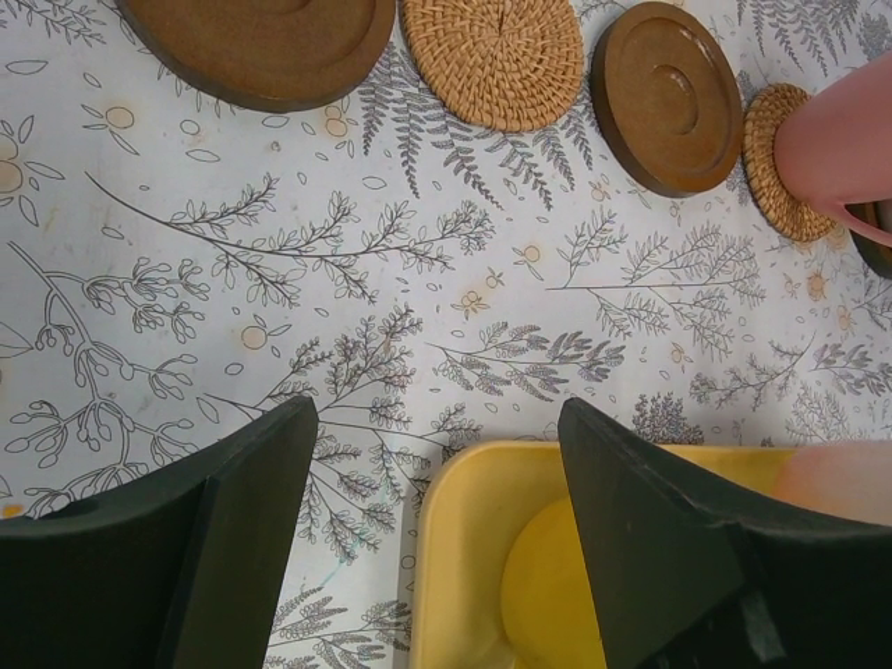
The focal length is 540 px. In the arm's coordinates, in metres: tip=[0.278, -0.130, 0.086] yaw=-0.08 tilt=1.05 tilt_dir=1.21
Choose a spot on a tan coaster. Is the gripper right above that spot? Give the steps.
Tan coaster: at (499, 62)
Where the gripper would land: (352, 406)
Error right in the image ≈ 0.065 m
Error up in the image ≈ 0.162 m
Image right, in the arm's axes = (cos(yaw), sin(yaw)) = (cos(-0.08), sin(-0.08)) = (0.997, -0.080)
Image up, in the arm's axes = (-sin(yaw), cos(yaw)) = (0.080, 0.997)
Move = error right · image right + error up · image up = 0.065 · (0.997, -0.080) + 0.162 · (0.080, 0.997) = (0.078, 0.156) m
Goal = tip + move = (0.278, -0.130) + (0.078, 0.156) = (0.356, 0.026) m
Distance to move = √(0.078² + 0.156²) = 0.174 m
Lined up (within 0.02 m)? 0.174 ≥ 0.02, so no
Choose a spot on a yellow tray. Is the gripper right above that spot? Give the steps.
Yellow tray: at (491, 491)
Where the gripper would land: (352, 406)
Error right in the image ≈ 0.063 m
Error up in the image ≈ -0.037 m
Image right, in the arm's axes = (cos(yaw), sin(yaw)) = (cos(-0.08), sin(-0.08)) = (0.997, -0.080)
Image up, in the arm's axes = (-sin(yaw), cos(yaw)) = (0.080, 0.997)
Move = error right · image right + error up · image up = 0.063 · (0.997, -0.080) + (-0.037) · (0.080, 0.997) = (0.060, -0.042) m
Goal = tip + move = (0.278, -0.130) + (0.060, -0.042) = (0.338, -0.172) m
Distance to move = √(0.060² + (-0.042)²) = 0.073 m
Lined up (within 0.02 m)? 0.073 ≥ 0.02, so no
